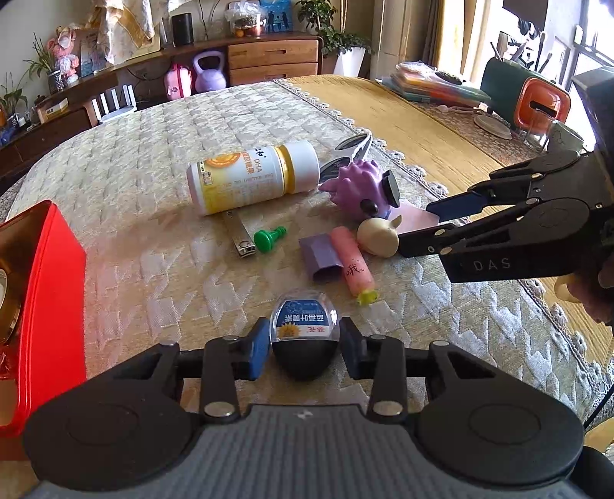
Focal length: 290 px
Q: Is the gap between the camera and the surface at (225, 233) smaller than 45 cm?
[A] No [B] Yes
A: [B]
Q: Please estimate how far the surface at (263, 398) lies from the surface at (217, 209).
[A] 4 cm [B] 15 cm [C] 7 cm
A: [B]
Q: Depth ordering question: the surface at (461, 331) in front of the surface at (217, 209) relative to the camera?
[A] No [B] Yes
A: [B]
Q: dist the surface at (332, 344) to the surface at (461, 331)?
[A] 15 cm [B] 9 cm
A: [B]
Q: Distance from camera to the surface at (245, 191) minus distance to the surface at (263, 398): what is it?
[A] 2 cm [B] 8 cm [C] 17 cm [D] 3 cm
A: [B]
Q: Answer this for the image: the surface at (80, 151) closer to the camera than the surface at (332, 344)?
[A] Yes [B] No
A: [B]
